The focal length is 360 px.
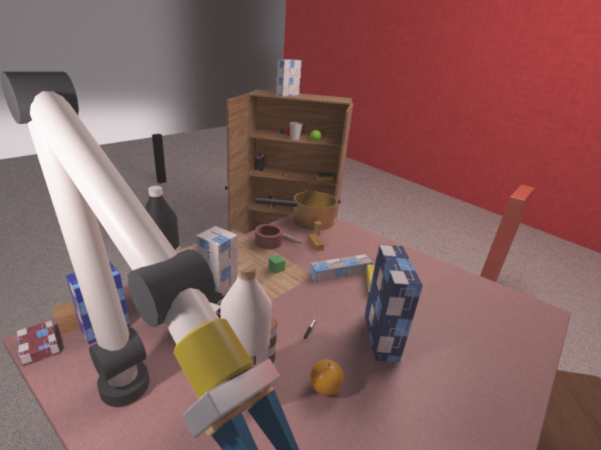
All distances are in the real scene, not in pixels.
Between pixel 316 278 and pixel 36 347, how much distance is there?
0.70 meters

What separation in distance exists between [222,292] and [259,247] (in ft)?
1.13

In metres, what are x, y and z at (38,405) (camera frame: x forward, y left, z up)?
(1.505, 1.128, -0.777)

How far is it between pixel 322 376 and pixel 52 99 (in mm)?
654

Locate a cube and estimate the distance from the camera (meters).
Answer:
[66,318], 0.811 meters

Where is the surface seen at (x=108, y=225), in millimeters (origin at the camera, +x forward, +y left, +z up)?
(440, 238, -1)

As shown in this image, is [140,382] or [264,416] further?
[140,382]

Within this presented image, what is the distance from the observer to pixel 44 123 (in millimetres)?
484

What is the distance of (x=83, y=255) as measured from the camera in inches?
22.83

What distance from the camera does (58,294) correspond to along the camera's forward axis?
2.14m

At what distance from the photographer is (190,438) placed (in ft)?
2.08

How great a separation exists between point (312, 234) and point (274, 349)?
61.8 cm

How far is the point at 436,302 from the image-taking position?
3.448 feet

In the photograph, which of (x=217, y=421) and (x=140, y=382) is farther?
(x=140, y=382)

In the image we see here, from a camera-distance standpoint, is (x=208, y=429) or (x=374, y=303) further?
(x=374, y=303)

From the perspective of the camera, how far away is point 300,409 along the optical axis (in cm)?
70.5

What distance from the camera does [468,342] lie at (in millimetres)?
915

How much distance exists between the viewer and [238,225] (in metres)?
2.64

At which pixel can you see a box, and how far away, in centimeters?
(37, 343), 75.5 centimeters
